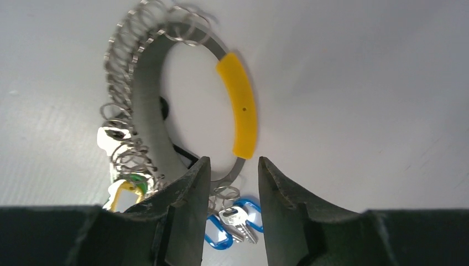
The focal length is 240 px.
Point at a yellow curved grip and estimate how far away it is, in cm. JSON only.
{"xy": [230, 69], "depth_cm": 17.0}
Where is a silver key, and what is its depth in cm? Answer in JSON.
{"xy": [233, 215], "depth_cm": 21.9}
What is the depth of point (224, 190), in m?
0.21
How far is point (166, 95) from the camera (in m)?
0.17
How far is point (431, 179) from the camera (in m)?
0.23
